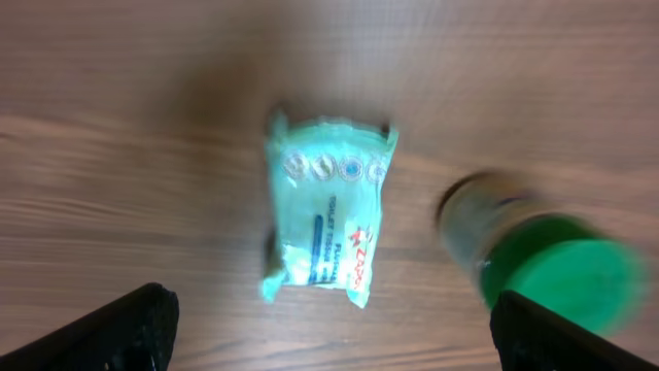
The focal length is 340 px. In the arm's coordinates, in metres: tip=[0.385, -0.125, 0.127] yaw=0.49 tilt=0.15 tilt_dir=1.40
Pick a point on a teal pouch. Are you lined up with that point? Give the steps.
Teal pouch: pixel (331, 155)
Spot straight below the gripper: (313, 188)
Error right in the picture ≈ 0.010 m
Error up in the picture ≈ 0.019 m
Picture right, in the arm's axes = (cos(yaw), sin(yaw)) = (cos(0.49), sin(0.49)) = (0.882, 0.471)
Picture up, in the arm's axes = (-sin(yaw), cos(yaw)) = (-0.471, 0.882)
Move = error right · picture right + error up · picture up = 0.010 · (0.882, 0.471) + 0.019 · (-0.471, 0.882) = (0.000, 0.021) m
Goal = tip + move = (0.385, -0.125) + (0.000, 0.021) = (0.385, -0.104) m
Distance to move = √(0.000² + 0.021²) = 0.021 m
Lined up (within 0.02 m)? 0.021 ≥ 0.02, so no
